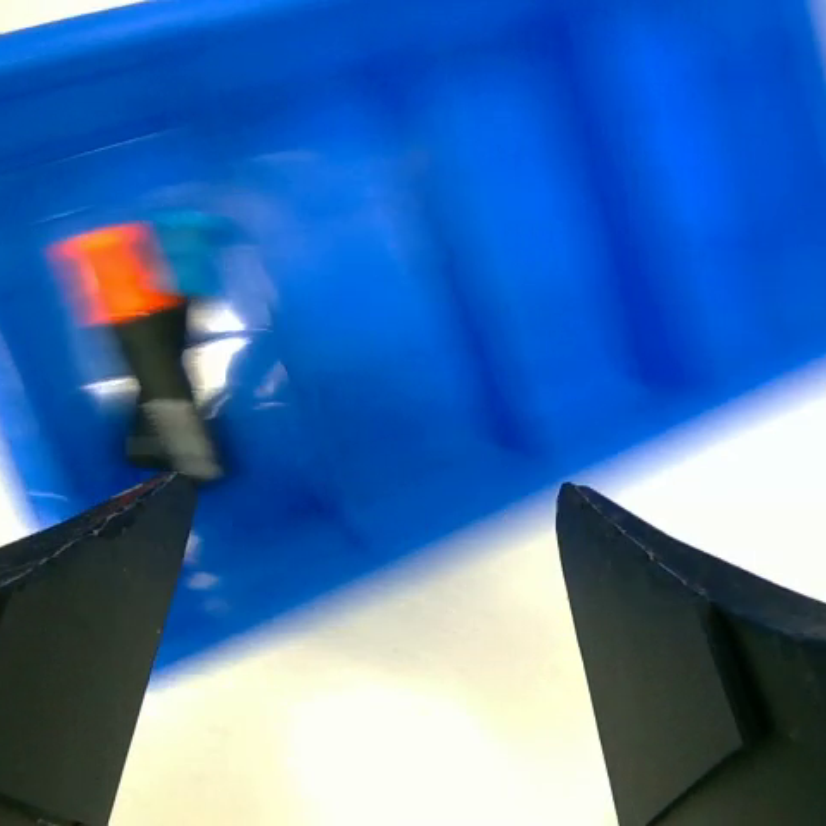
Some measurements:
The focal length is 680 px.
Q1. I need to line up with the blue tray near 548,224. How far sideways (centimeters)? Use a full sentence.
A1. I need to move sideways to line up with the blue tray near 548,224, and the move is 7.8cm right.

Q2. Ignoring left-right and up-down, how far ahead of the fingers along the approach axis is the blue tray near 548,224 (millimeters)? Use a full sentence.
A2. Depth-wise, along the approach, the blue tray near 548,224 lies in front of the fingers by 204mm.

